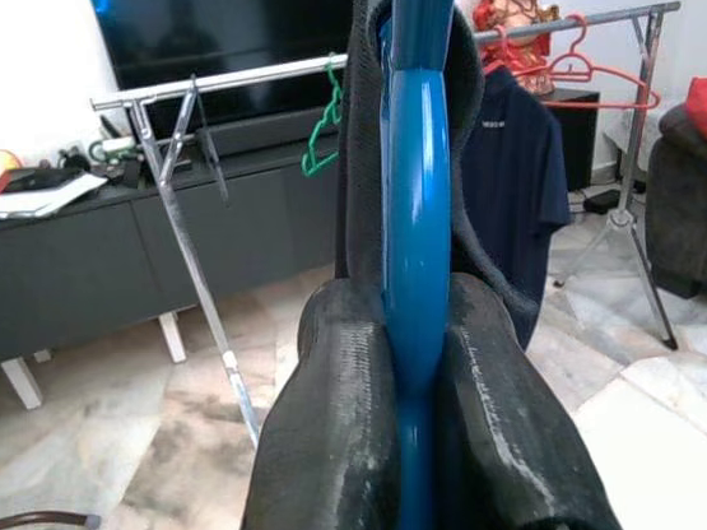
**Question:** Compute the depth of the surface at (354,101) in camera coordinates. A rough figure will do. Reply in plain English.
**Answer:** 12 centimetres or so.

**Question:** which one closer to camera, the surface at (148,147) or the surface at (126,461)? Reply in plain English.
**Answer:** That would be the surface at (148,147).

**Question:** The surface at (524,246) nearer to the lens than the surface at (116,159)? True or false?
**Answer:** True.

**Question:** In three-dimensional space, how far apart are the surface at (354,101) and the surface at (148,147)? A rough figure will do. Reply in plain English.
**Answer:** 78 centimetres

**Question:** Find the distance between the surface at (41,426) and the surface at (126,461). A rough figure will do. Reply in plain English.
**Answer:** ~31 centimetres

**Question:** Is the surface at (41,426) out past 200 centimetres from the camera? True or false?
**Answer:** False.

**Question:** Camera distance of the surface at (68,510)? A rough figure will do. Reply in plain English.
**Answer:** Depth: 107 centimetres.

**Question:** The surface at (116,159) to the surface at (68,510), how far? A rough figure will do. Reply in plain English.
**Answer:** Looks like 87 centimetres.

